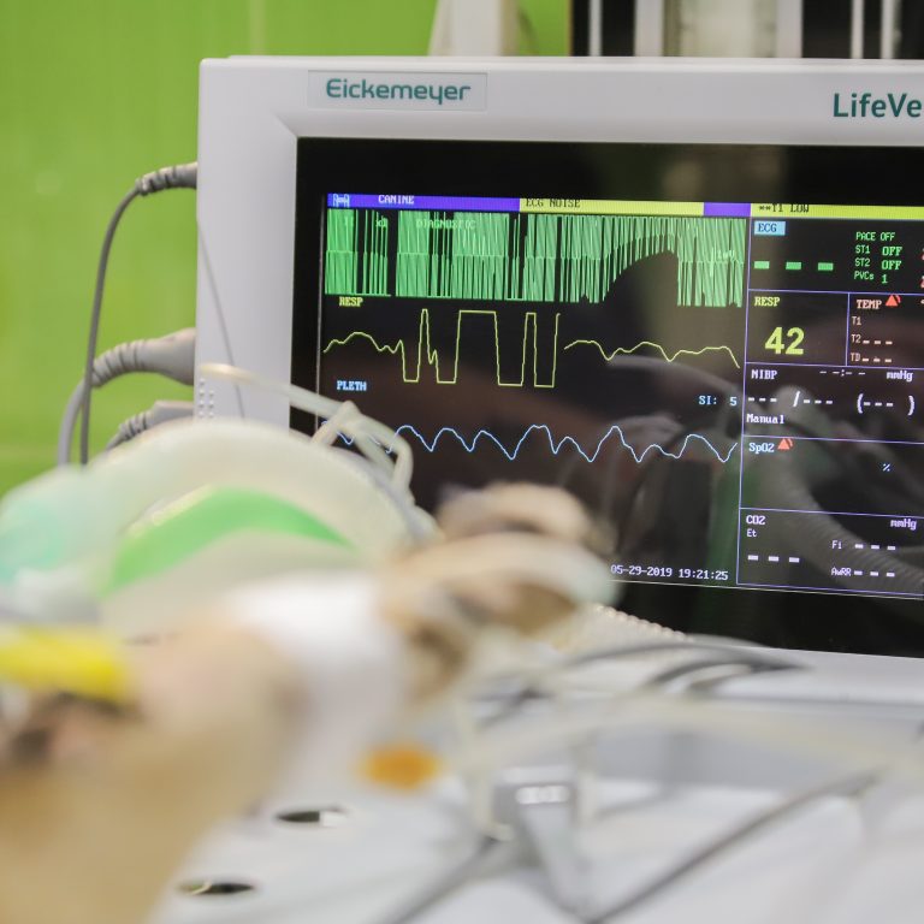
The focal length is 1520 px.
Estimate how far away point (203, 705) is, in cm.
29.3
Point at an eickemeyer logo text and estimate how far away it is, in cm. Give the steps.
Pixel: (396, 90)
Edge pixels: (326, 88), (469, 90)
Apparent size = sqrt((469 - 326)^2 + (90 - 88)^2) = 143 px
Actual size ≈ 5.3 cm
Depth = focal length * actual size / apparent size = 1520 * 5.3 / 143 = 56.3 cm
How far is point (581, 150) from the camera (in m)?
0.561
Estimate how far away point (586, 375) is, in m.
0.565
